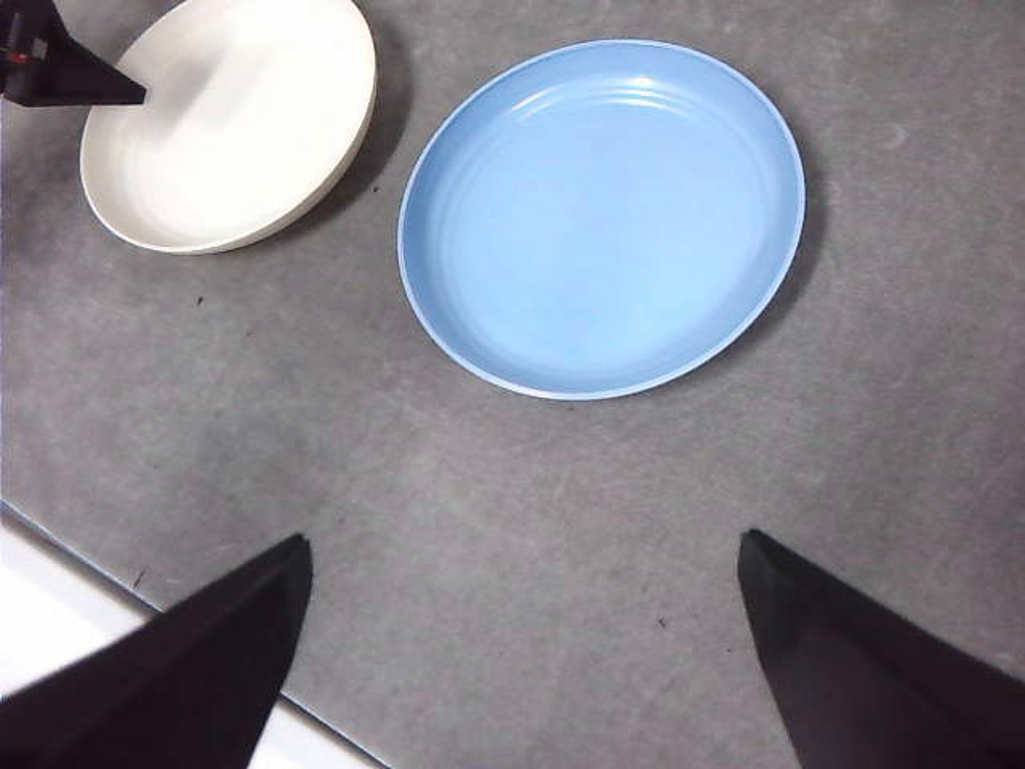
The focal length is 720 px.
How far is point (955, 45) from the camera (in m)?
0.365
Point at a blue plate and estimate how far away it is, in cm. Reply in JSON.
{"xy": [602, 212], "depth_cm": 37.7}
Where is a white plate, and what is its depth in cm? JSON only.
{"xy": [250, 120], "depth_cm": 45.2}
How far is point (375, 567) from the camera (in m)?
0.348
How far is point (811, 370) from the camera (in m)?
0.330
